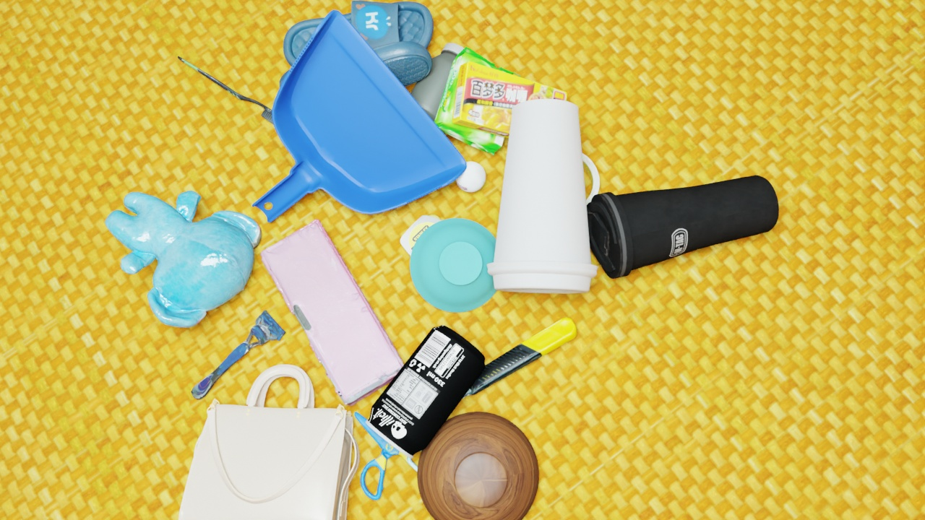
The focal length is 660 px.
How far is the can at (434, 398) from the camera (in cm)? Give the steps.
Edge pixels: (467, 340), (390, 441)
True span parallel to the image plane: about 15.2 cm
Span in pixels = sqrt((467 - 390)^2 + (441 - 340)^2) = 127 px
Depth = focal length * true span / span in pixels = 660 * 15.2 / 127 = 79.0 cm
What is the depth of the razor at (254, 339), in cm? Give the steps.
Edge pixels: (272, 317), (197, 399)
True span parallel to the image plane: about 14.3 cm
Span in pixels = sqrt((272 - 197)^2 + (399 - 317)^2) = 111 px
Depth = focal length * true span / span in pixels = 660 * 14.3 / 111 = 85.0 cm
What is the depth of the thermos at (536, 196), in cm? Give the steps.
Edge pixels: (542, 99), (542, 293)
True span parallel to the image plane: about 23.4 cm
Span in pixels = 293 - 99 = 194 px
Depth = focal length * true span / span in pixels = 660 * 23.4 / 194 = 79.6 cm
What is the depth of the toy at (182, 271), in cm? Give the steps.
Edge pixels: (108, 230), (260, 230)
True span parallel to the image plane: about 19.3 cm
Span in pixels = 260 - 108 = 152 px
Depth = focal length * true span / span in pixels = 660 * 19.3 / 152 = 83.8 cm
